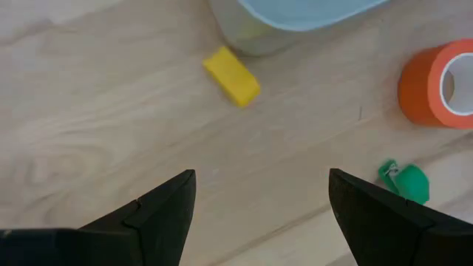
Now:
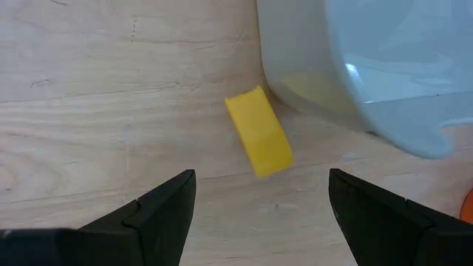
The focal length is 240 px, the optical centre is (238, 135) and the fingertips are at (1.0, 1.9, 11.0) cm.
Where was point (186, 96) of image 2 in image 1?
[176, 70]
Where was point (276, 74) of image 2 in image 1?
[232, 35]
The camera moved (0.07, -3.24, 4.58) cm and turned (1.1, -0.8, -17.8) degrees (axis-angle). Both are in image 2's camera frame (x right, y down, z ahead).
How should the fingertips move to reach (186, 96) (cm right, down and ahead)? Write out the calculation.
Match in image 1: (176, 70)
Lens distortion: small
With the camera's turn undone = (176, 70) rotated by (-1.1, 0.8, 17.8) degrees = (202, 60)
Disparity in y = 60 - 96 = -36 px
Pixels from centre = 60 - 135 = -75 px
Depth = (focal length * move down - pixels from centre * move ahead) / disparity = (240 * (-3.24) - (-75) * 4.58) / (-36) = (-777.6 - (-343.5)) / (-36) = -434.1 / (-36) = 12.1 cm
Right of the camera = (x - centre x) * depth / focal length = (186 - 238) * 12.1 / 240 = -2.6 cm
Down from the camera = (y - centre y) * depth / focal length = (96 - 135) * 12.1 / 240 = -2.0 cm
Offset = (right, down, depth) - fingertips = (-2.6, -2.0, 12.1) - (1.0, 1.9, 11.0) = (-3.6, -3.9, 1.1) cm
Between the fingers? no
